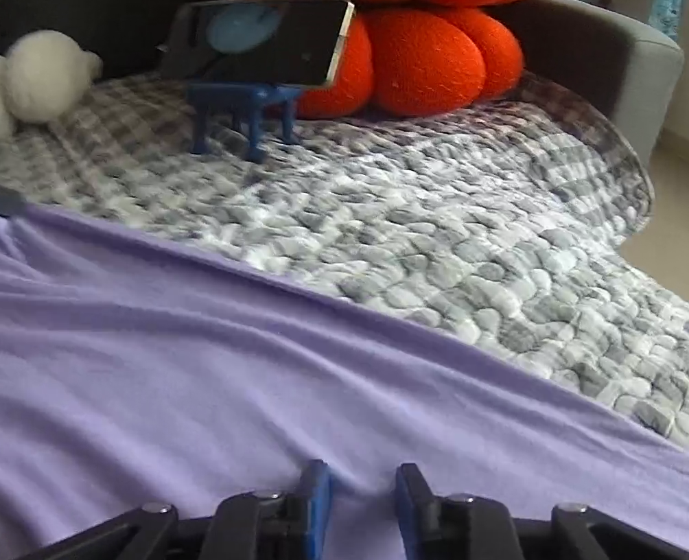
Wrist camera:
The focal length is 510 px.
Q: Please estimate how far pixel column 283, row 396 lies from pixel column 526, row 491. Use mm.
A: About 93 millimetres.
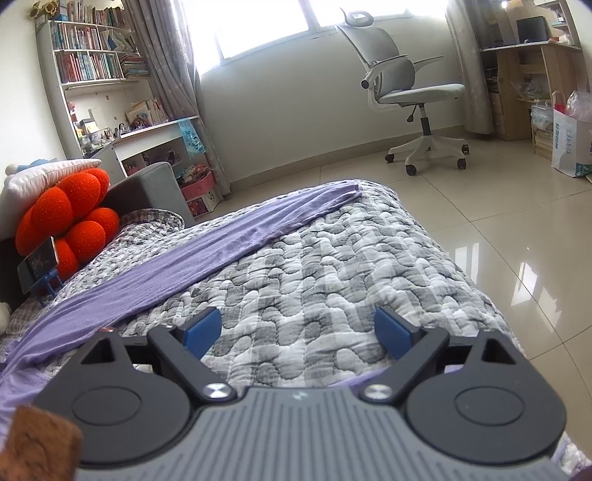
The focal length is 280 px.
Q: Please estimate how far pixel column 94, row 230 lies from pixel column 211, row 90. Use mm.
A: About 1768 millimetres.
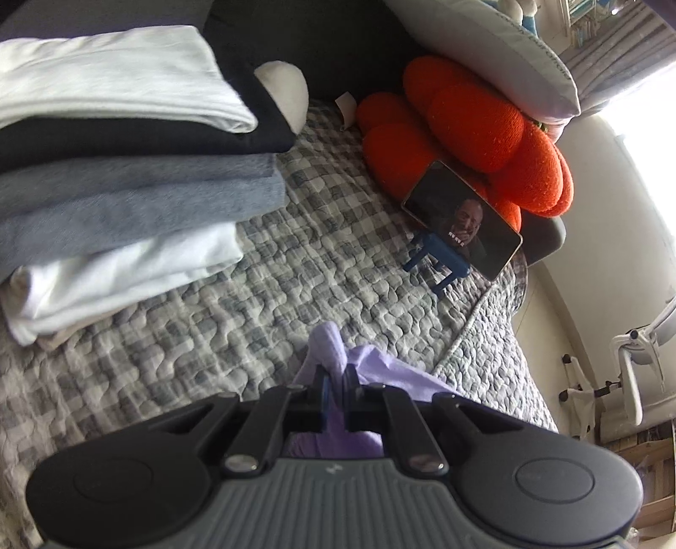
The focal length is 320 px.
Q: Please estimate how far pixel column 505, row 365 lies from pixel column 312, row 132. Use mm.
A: About 431 millimetres.
